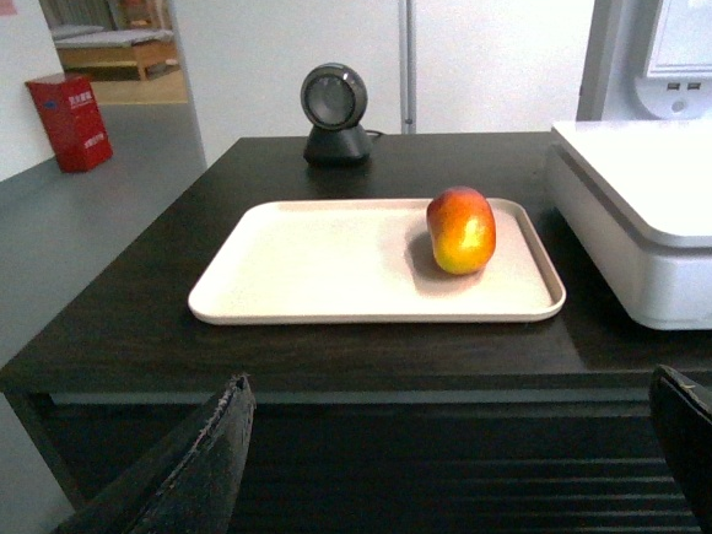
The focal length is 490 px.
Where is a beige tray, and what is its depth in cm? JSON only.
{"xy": [312, 260], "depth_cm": 46.4}
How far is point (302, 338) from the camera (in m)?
0.37
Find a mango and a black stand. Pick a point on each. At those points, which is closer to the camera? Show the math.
Mango: pixel (459, 217), depth ~ 41.8 cm
Black stand: pixel (345, 147), depth ~ 69.2 cm
Comparison: 41.8 < 69.2
Answer: mango
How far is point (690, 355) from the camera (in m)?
0.34
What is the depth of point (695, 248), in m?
0.32
